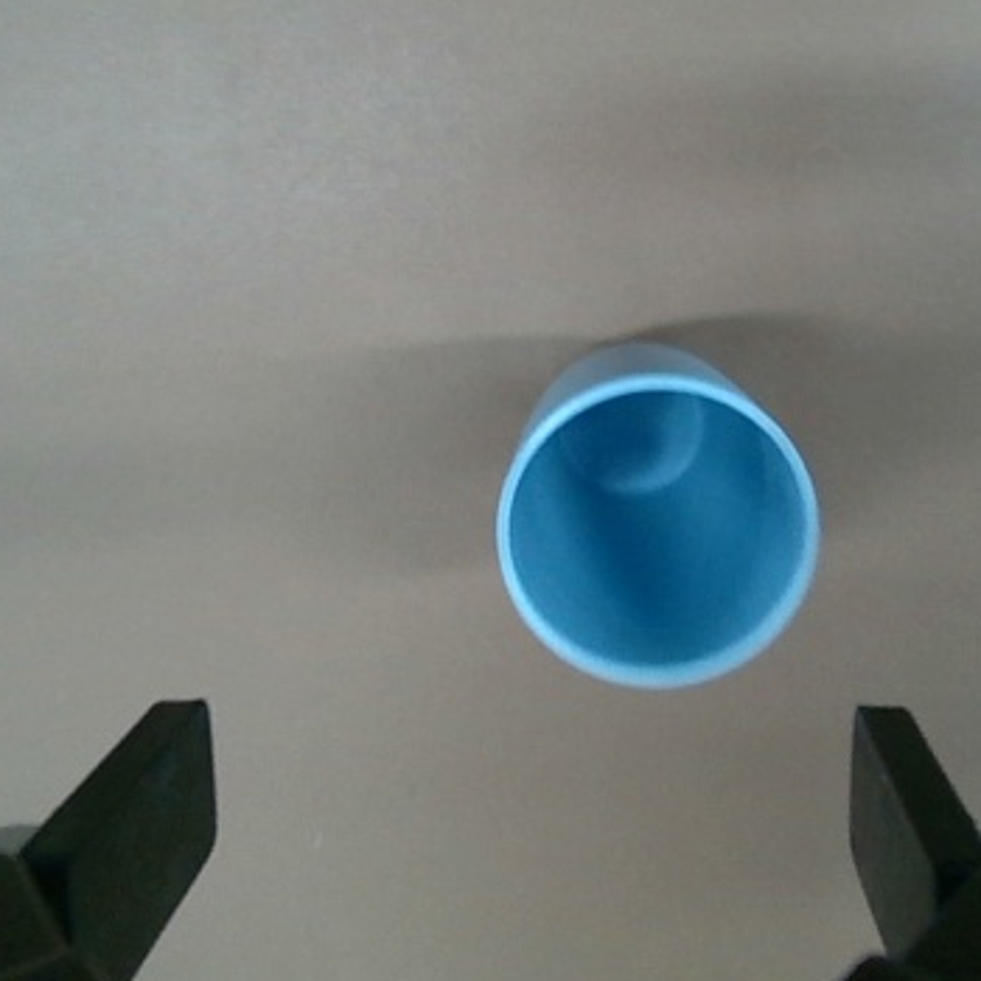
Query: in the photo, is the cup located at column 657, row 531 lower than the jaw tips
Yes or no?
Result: No.
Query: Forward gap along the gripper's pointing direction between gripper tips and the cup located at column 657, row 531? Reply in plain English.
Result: Projected onto the approach axis, the distance from the fingertips to the cup located at column 657, row 531 comes to 0.173 meters.
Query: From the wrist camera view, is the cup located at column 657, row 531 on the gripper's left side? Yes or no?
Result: no
